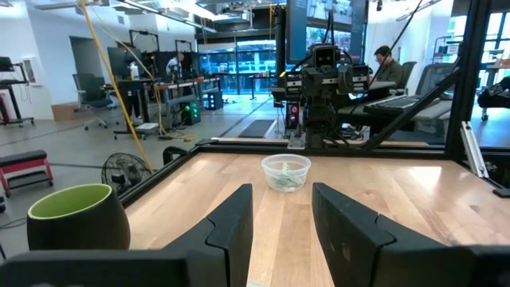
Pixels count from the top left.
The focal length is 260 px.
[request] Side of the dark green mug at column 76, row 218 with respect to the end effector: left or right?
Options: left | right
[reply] left
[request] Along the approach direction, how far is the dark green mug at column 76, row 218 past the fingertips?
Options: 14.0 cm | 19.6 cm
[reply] 14.0 cm
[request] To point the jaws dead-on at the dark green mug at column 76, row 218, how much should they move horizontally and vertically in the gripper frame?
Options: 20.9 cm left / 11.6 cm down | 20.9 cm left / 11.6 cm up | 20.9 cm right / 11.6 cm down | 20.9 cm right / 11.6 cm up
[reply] 20.9 cm left / 11.6 cm down
